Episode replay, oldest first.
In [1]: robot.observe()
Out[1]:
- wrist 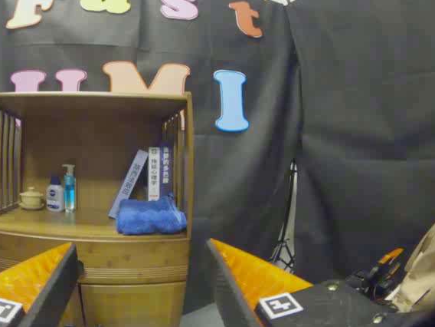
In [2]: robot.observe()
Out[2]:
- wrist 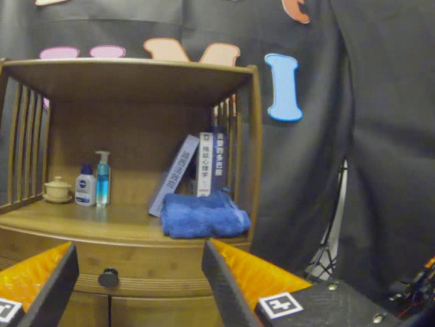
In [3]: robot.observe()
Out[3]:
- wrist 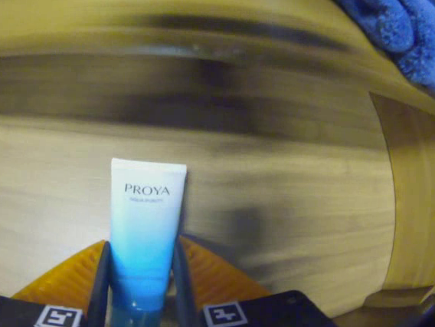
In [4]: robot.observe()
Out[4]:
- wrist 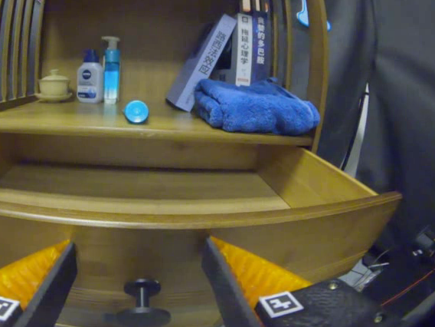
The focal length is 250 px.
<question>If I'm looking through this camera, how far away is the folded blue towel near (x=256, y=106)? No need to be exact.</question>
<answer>0.34 m</answer>
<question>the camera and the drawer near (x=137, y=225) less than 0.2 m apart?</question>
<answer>yes</answer>
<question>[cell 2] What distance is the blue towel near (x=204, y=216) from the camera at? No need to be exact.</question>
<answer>0.48 m</answer>
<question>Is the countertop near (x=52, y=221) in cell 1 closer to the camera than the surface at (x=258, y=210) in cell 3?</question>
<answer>no</answer>
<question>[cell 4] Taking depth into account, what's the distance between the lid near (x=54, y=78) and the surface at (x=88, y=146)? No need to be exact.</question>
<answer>0.22 m</answer>
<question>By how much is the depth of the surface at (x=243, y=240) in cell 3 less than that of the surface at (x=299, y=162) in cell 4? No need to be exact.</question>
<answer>0.22 m</answer>
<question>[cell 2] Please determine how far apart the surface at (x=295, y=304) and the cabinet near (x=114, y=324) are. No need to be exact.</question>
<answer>0.54 m</answer>
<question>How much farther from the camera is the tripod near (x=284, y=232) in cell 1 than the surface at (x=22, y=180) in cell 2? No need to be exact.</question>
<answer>0.80 m</answer>
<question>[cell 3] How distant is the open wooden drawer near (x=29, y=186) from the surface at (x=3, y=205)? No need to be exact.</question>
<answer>0.03 m</answer>
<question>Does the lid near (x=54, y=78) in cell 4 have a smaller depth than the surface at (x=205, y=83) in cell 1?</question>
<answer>yes</answer>
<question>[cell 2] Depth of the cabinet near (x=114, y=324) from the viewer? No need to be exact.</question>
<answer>0.42 m</answer>
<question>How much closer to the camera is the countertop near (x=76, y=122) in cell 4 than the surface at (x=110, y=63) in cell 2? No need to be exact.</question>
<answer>0.14 m</answer>
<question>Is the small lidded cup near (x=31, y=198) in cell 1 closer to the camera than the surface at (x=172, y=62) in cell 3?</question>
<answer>no</answer>
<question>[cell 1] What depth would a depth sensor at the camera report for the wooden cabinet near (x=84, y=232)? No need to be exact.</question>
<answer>0.54 m</answer>
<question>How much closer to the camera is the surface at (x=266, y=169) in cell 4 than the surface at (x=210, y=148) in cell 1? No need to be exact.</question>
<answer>0.55 m</answer>
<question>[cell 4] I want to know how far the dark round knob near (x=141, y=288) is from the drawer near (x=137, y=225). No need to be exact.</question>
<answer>0.06 m</answer>
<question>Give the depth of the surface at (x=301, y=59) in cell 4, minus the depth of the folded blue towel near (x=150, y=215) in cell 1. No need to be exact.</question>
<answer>0.17 m</answer>
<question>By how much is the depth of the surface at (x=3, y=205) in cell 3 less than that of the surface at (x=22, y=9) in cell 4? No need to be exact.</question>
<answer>0.17 m</answer>
